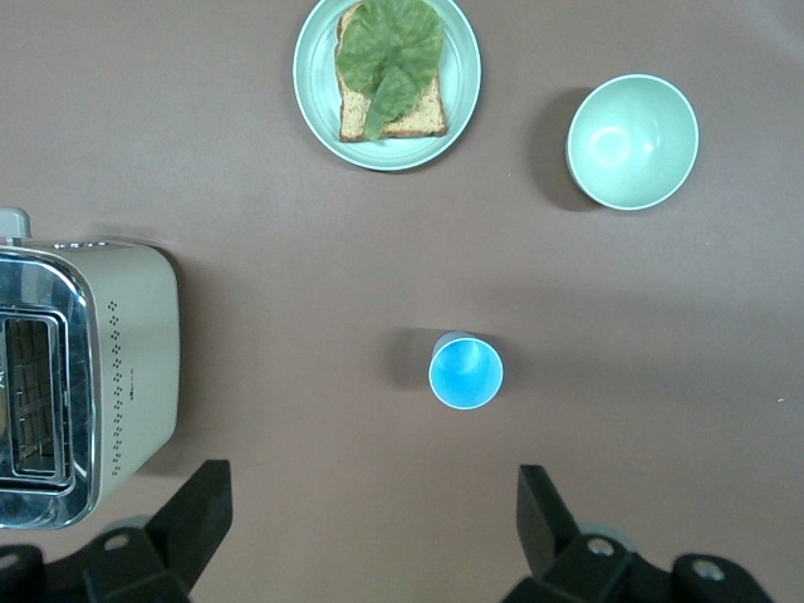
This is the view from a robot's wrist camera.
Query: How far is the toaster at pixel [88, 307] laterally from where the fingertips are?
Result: Left: 25 cm.
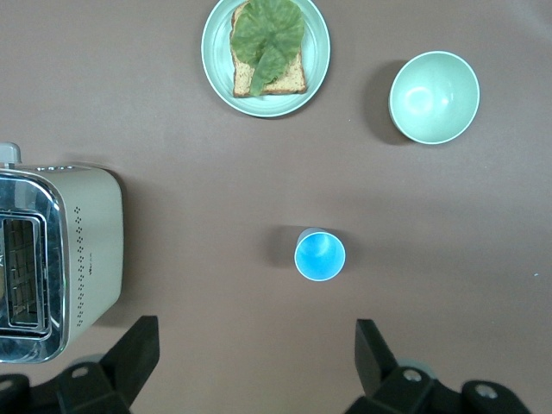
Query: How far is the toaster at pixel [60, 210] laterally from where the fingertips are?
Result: Left: 25 cm.
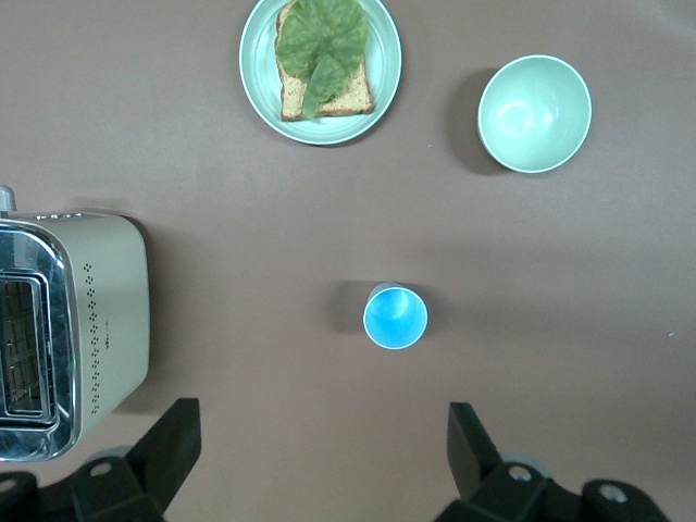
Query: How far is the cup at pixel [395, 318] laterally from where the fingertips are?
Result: Right: 7 cm.
